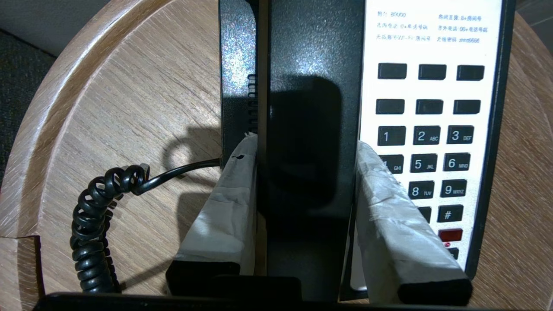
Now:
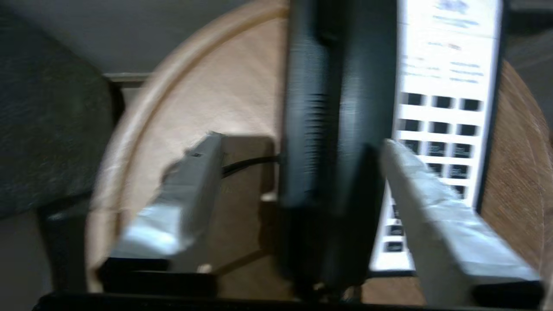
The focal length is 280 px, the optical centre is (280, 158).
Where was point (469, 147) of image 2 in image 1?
[470, 129]
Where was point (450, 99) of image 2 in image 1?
[442, 67]
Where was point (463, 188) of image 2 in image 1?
[462, 183]
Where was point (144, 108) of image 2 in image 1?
[51, 105]
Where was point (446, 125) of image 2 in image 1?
[439, 102]
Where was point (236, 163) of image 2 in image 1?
[175, 166]
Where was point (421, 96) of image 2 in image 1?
[403, 67]
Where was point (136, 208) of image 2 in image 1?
[51, 231]
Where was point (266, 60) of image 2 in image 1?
[205, 33]
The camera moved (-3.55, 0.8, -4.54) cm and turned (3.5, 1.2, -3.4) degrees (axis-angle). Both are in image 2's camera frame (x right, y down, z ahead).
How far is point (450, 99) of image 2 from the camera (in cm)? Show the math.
Same point in image 1: (442, 67)
Lens distortion: small
Corrected for the turn = (442, 67) rotated by (-3.5, -1.2, 3.4) degrees = (436, 96)
Disparity in x = 436 - 450 = -14 px
Pixels from centre = 436 - 280 = 156 px
Depth = (focal length · move right - pixels from centre · move ahead) / disparity = (280 · (-3.55) - 156 · (-4.54)) / (-14) = (-994 - (-708.24)) / (-14) = -285.76 / (-14) = 20.4 cm
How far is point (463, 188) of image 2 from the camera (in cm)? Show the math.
Same point in image 1: (462, 183)
Lens distortion: small
Corrected for the turn = (462, 183) rotated by (-3.5, -1.2, 3.4) degrees = (453, 210)
Disparity in y = 210 - 188 = 22 px
Pixels from centre = 210 - 158 = 52 px
Depth = (focal length · move down - pixels from centre · move ahead) / disparity = (280 · 0.8 - 52 · (-4.54)) / 22 = (224 - (-236.08)) / 22 = 460.08 / 22 = 20.9 cm
